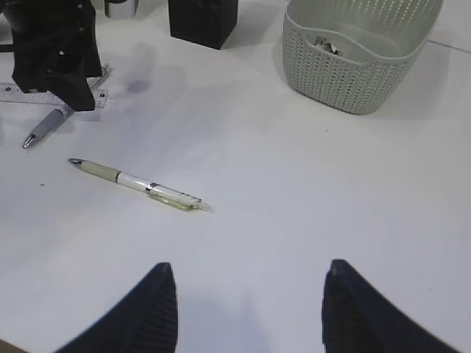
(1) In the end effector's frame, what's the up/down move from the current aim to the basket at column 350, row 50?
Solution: The up/down offset of the basket at column 350, row 50 from the tool axis, in the end effector's frame, is 2.2 cm up.
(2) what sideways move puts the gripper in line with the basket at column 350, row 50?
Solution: For the fingers to line up with the basket at column 350, row 50, the hand should shift 11.5 cm right.
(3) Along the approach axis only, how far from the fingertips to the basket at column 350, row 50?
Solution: Only counting the approach direction, the basket at column 350, row 50 is forward of the fingertip plane by 35.6 cm.
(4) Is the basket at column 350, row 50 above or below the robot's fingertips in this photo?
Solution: In the photo, the basket at column 350, row 50 is above the robot's fingertips.
